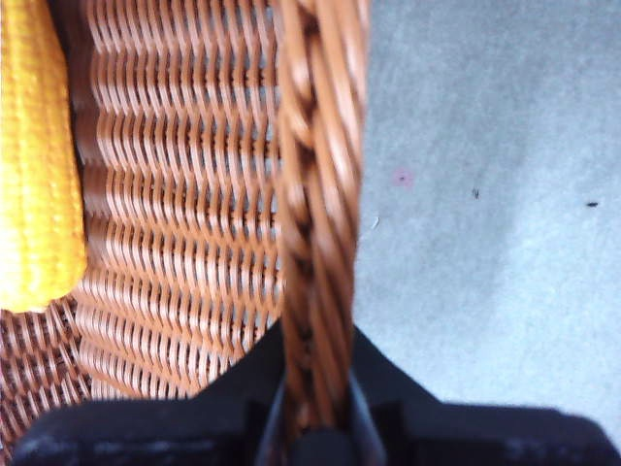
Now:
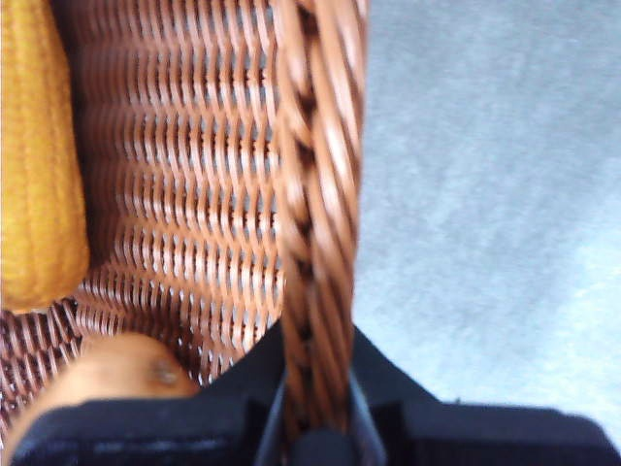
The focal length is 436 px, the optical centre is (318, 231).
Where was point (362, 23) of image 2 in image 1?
moved
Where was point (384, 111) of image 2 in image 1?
hidden
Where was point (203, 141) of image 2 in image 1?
moved
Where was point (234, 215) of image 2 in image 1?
moved
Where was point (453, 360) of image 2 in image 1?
hidden
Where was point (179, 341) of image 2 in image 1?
moved
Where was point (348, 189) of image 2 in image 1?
moved
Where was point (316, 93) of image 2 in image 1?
moved
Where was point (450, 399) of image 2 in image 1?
hidden
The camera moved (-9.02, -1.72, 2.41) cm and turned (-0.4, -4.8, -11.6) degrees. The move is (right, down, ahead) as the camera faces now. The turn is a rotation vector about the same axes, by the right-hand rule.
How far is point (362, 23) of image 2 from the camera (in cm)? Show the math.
In image 1: it moved, so can't triangulate
Depth ≈ 7.4 cm
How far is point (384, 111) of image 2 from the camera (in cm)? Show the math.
In image 1: hidden, so can't triangulate
Depth ≈ 22.7 cm
